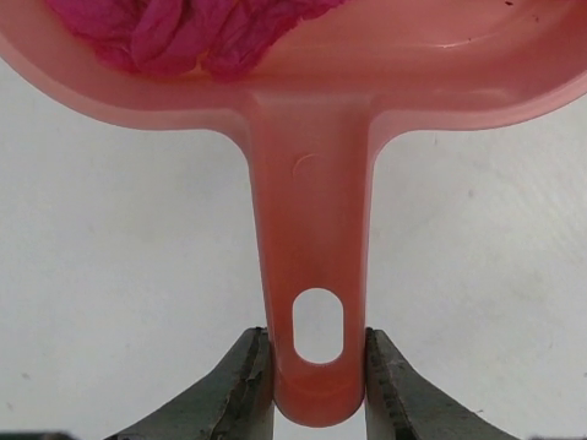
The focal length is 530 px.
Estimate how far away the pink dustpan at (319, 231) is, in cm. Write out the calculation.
Actual size ≈ 9.9 cm
Edge pixels: (319, 18), (319, 425)
Size in pixels = 425 - 18 = 407 px
Distance from the camera = focal length × actual size / size in pixels = 530 × 9.9 / 407 = 12.9 cm
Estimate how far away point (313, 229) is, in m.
0.12
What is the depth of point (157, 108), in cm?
11.2
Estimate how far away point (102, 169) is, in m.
0.31
